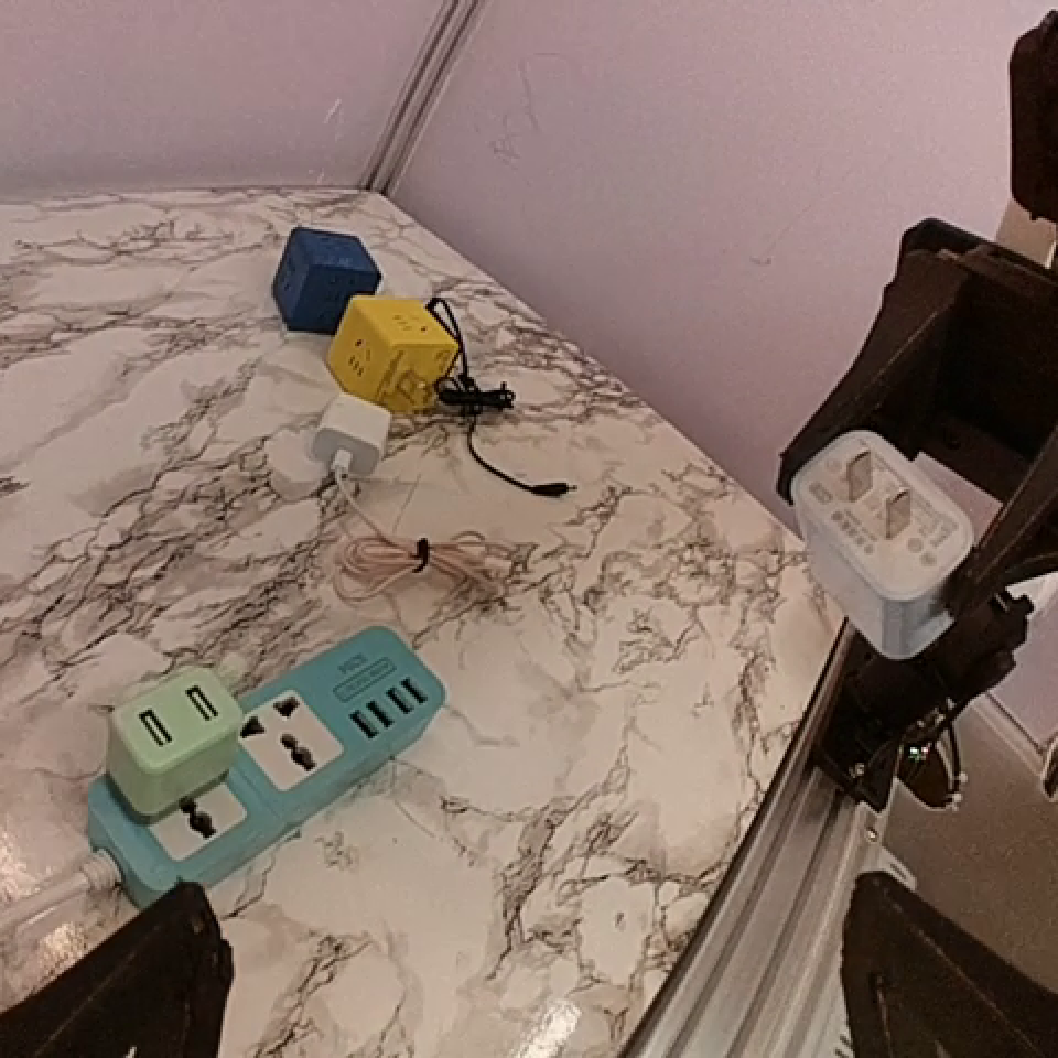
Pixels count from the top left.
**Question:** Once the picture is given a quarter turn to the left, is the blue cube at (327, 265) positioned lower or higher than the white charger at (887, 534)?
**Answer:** lower

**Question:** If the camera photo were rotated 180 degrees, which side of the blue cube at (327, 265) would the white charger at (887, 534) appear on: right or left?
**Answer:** left

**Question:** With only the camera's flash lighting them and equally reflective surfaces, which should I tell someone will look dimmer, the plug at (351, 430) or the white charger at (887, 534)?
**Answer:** the plug

